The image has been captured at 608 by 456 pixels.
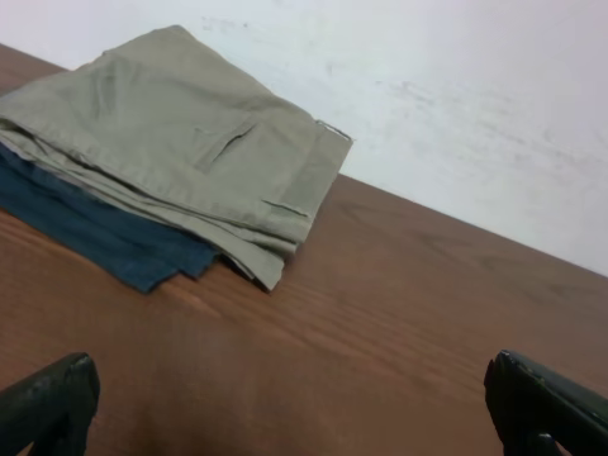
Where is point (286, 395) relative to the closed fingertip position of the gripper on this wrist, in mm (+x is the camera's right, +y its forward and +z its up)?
(-8, 179, -78)

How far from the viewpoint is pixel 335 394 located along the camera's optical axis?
0.288 metres

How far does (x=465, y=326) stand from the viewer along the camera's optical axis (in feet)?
1.341

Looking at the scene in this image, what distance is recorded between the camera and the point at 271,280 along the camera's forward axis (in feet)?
1.099

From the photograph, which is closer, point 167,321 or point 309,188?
point 167,321

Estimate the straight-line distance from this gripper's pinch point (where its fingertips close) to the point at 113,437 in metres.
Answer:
0.172

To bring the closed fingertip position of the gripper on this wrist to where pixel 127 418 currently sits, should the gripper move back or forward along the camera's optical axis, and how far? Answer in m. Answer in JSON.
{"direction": "forward", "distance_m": 0.129}

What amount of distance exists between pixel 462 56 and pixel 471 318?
313mm

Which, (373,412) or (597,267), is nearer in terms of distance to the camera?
(373,412)

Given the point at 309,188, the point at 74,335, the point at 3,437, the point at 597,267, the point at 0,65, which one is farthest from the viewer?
the point at 597,267

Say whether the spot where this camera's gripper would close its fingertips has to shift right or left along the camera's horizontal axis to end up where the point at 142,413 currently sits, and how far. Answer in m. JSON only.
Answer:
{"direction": "left", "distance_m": 0.088}

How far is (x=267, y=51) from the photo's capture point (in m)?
0.519

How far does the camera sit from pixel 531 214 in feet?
1.975

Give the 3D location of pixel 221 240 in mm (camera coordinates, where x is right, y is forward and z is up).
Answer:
(-65, 319, -9)

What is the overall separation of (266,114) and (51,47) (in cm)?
34.1

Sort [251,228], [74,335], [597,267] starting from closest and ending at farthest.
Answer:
1. [74,335]
2. [251,228]
3. [597,267]

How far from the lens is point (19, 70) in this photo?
20.09 inches

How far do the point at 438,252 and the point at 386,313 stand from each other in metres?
0.164

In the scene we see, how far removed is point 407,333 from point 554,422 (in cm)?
30.5

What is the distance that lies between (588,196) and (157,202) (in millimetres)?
575

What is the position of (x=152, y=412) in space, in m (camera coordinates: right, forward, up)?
(-0.087, 0.232, -0.106)

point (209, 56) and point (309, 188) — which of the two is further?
point (209, 56)

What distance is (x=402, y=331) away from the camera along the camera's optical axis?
0.370 meters

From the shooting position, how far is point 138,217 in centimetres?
32.2

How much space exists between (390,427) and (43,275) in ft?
0.861

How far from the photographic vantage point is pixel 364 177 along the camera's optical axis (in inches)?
23.53

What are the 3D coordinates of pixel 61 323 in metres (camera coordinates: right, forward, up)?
(-0.154, 0.255, -0.061)
